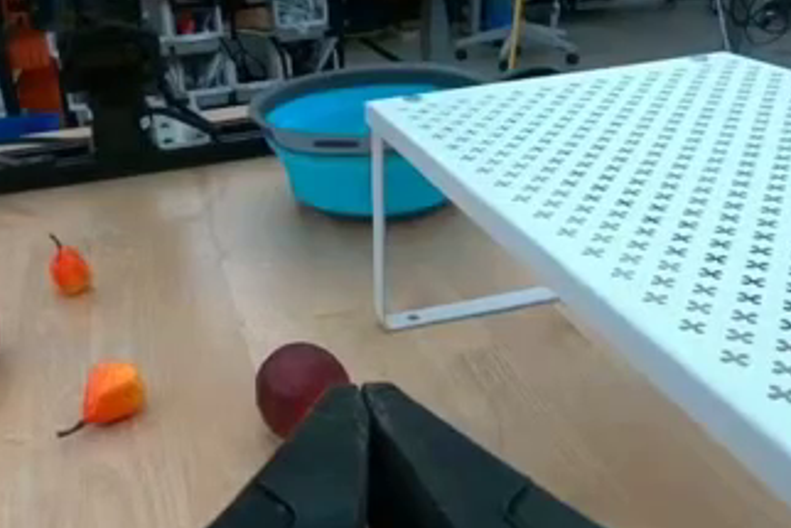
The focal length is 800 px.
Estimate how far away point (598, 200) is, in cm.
29.1
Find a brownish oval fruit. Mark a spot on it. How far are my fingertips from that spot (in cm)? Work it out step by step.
Where the fingertips would meet: pixel (356, 414), depth ~ 10.9 cm
Brownish oval fruit: pixel (300, 372), depth ~ 38.3 cm
Forward = object depth - fingertip depth = 38.3 - 10.9 = 27.4 cm
Right of the fingertips ~ 0.0 cm
Down from the fingertips ~ 2.6 cm
Straight-line distance = sqrt(forward**2 + right**2 + down**2) = sqrt(27.4**2 + 0.0**2 + 2.6**2) = 27.5 cm
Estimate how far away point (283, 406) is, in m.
0.380
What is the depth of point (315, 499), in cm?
7.1
